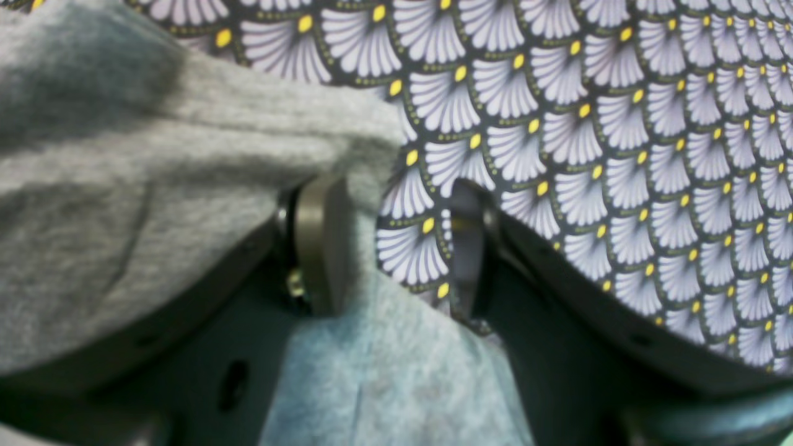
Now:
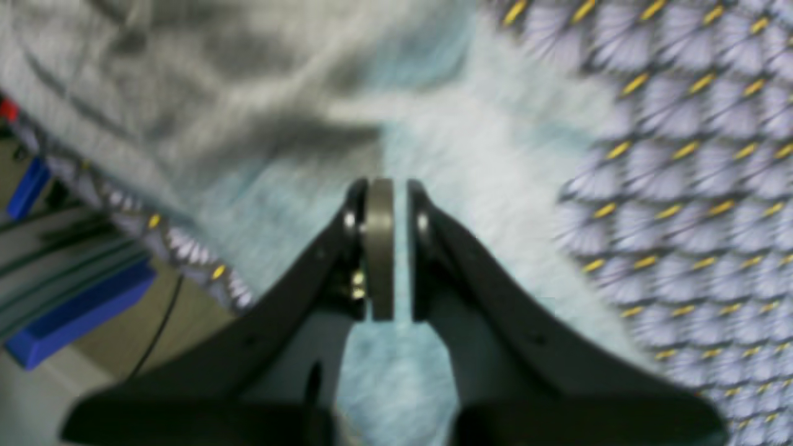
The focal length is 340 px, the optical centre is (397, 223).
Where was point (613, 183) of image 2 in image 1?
[422, 191]
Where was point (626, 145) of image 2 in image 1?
[418, 146]
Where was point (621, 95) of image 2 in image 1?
[390, 96]
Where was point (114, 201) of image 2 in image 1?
out of view
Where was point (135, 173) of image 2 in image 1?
out of view
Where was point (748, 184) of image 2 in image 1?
[560, 155]
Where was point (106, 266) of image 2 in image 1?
out of view
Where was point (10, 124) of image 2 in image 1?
out of view
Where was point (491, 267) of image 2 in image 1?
on the gripper
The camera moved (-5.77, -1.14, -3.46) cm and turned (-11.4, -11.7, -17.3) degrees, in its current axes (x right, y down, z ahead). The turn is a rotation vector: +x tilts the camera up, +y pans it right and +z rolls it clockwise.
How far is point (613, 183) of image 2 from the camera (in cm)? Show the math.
Match in image 1: (422, 191)
Lens distortion: small
Corrected for the turn = (422, 191) rotated by (11.4, 11.7, 17.3) degrees = (515, 139)
Shift in x = 515 - 613 = -98 px
Pixels from centre = 515 - 397 = 118 px
Depth = (focal length * move right - pixels from centre * move ahead) / shift = (340 * (-5.77) - 118 * (-3.46)) / (-98) = (-1961.8 - (-408.28)) / (-98) = -1553.52 / (-98) = 15.9 cm
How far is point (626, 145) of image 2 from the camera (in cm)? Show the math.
Match in image 1: (418, 146)
Lens distortion: small
Corrected for the turn = (418, 146) rotated by (11.4, 11.7, 17.3) degrees = (528, 89)
Shift in x = 528 - 626 = -98 px
Pixels from centre = 528 - 397 = 131 px
Depth = (focal length * move right - pixels from centre * move ahead) / shift = (340 * (-5.77) - 131 * (-3.46)) / (-98) = (-1961.8 - (-453.26)) / (-98) = -1508.54 / (-98) = 15.4 cm
